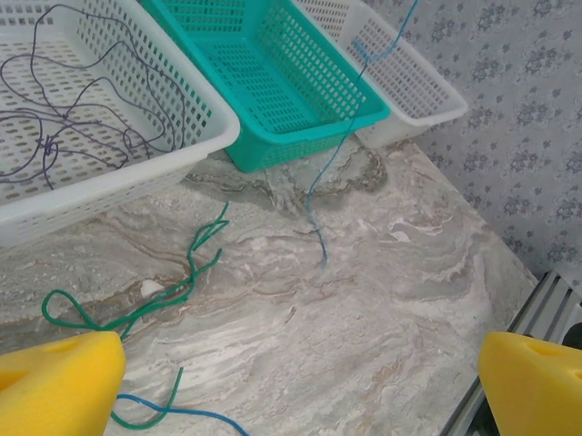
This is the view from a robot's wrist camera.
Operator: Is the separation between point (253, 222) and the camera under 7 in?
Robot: no
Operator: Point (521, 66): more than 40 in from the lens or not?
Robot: no
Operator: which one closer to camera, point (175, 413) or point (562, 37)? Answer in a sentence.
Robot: Point (175, 413) is closer to the camera.
